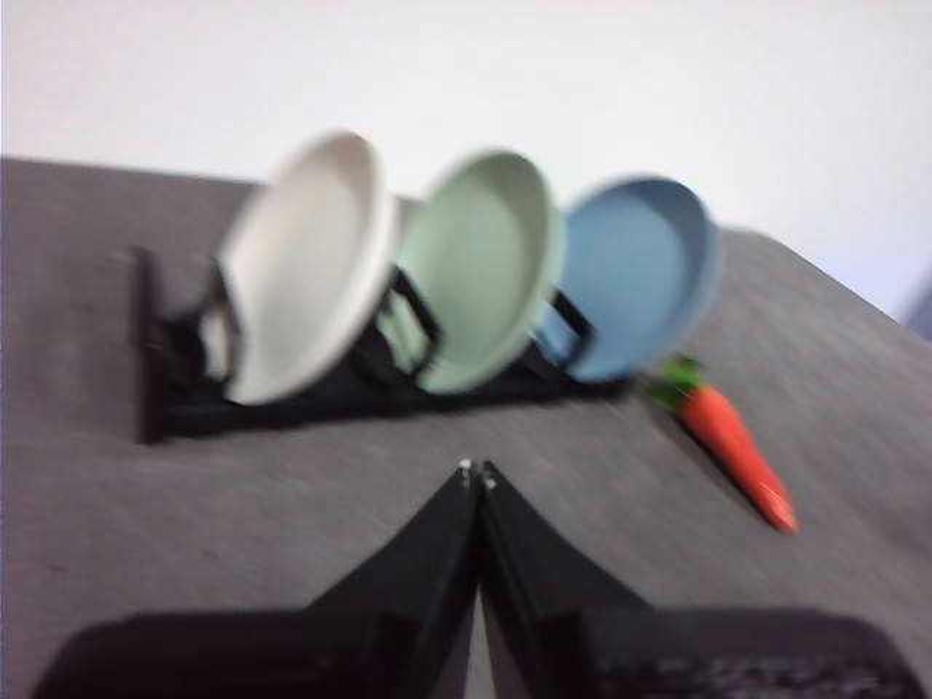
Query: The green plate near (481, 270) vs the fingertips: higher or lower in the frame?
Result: Higher.
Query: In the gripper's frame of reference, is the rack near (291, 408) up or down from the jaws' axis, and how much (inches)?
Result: Down by 5 inches.
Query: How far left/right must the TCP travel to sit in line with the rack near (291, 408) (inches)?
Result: Left by 5 inches.
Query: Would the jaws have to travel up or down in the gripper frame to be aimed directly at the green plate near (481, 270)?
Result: Down.
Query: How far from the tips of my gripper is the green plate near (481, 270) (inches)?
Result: Approx. 16 inches.
